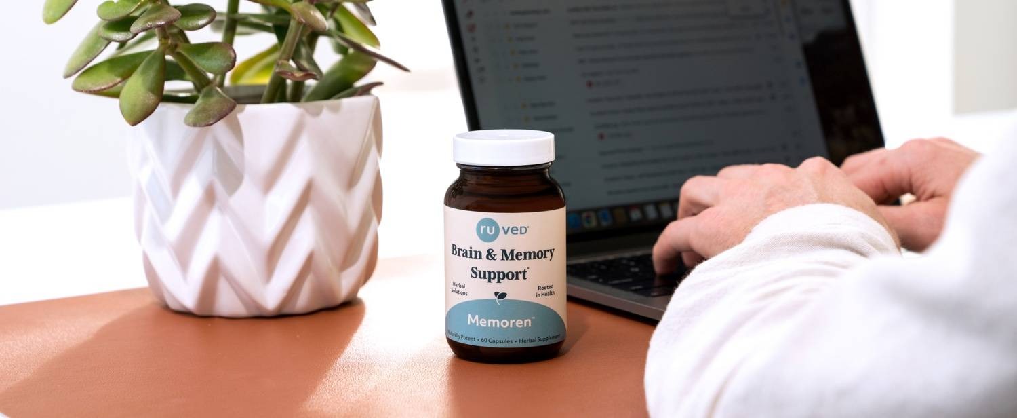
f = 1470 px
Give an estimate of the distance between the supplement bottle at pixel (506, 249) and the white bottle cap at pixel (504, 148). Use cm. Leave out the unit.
4.8

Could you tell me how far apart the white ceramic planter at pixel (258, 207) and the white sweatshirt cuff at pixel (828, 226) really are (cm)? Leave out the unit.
29.8

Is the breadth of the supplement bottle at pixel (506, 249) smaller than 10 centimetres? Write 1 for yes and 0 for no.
1

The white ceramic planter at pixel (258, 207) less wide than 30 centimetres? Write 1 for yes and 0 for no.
1

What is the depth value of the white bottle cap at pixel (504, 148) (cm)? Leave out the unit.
69.2

